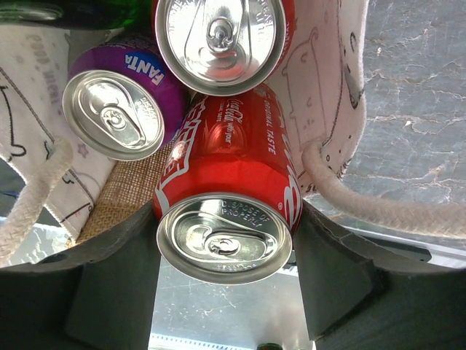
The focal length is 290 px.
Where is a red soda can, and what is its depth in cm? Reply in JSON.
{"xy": [233, 183], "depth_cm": 10.2}
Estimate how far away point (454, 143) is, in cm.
27.4
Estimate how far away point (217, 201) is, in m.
0.102
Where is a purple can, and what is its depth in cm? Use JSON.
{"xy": [120, 109], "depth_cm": 14.4}
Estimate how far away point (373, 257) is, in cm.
7.3
